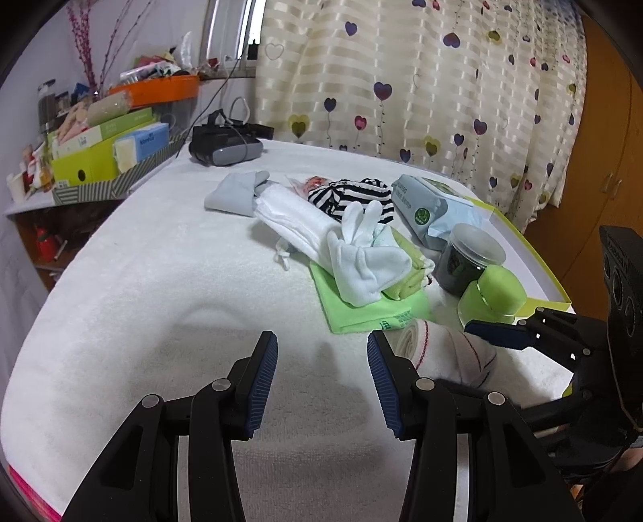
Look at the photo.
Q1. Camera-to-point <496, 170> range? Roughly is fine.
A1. I'd say 0.78 m.

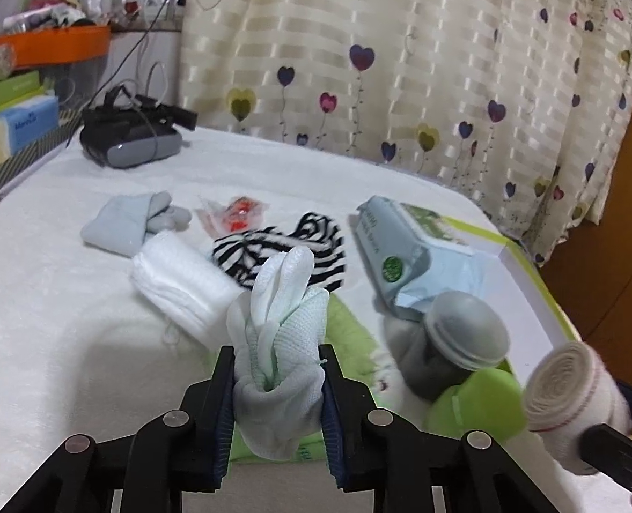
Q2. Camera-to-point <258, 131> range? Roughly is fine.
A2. I'd say 0.69 m.

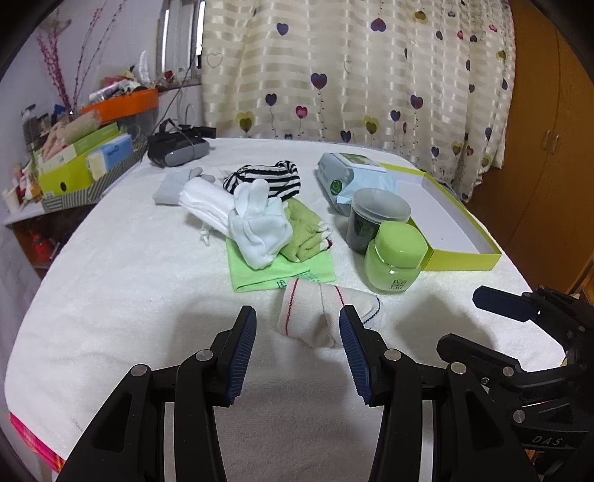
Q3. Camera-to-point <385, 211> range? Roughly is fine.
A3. I'd say 0.23 m.

